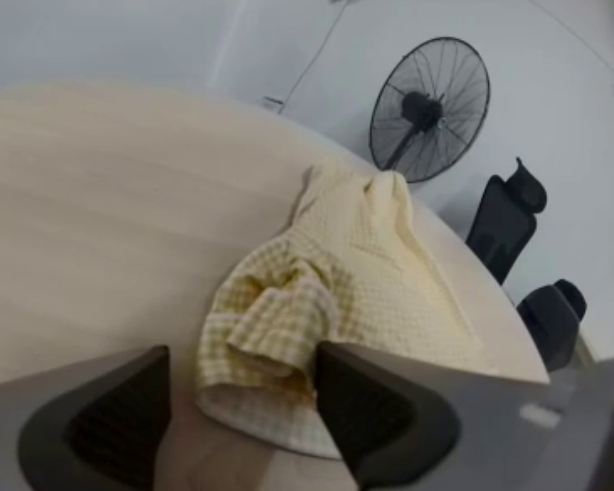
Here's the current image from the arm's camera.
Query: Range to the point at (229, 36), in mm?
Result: 919
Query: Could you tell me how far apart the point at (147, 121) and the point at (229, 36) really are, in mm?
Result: 1051
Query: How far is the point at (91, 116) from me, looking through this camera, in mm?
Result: 204
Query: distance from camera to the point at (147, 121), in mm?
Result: 263
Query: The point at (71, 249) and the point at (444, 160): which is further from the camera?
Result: point at (444, 160)
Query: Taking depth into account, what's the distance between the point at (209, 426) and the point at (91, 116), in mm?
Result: 331
